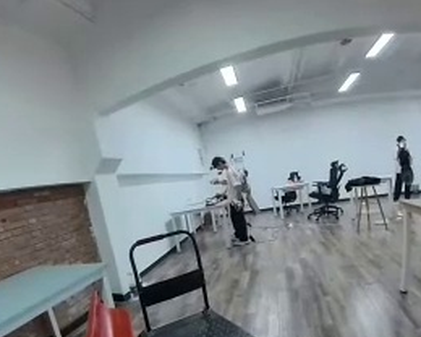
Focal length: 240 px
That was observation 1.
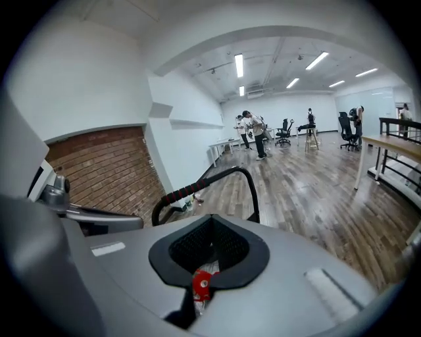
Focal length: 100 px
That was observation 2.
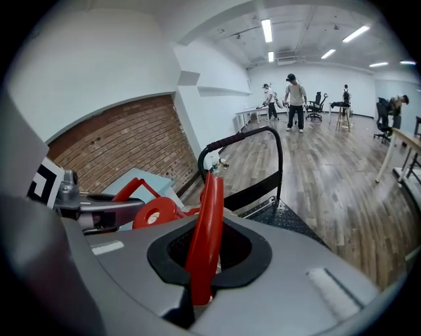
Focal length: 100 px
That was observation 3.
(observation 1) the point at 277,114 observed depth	7.1 m
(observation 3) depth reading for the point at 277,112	4.3 m
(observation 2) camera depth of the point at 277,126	4.6 m
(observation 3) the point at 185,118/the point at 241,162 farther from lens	the point at 241,162
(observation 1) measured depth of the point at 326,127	6.8 m
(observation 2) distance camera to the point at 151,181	1.2 m
